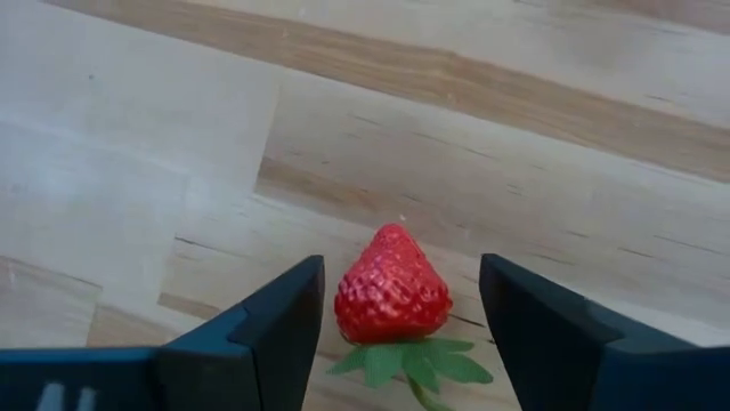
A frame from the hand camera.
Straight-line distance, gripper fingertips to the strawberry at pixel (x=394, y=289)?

Something like 12 millimeters.

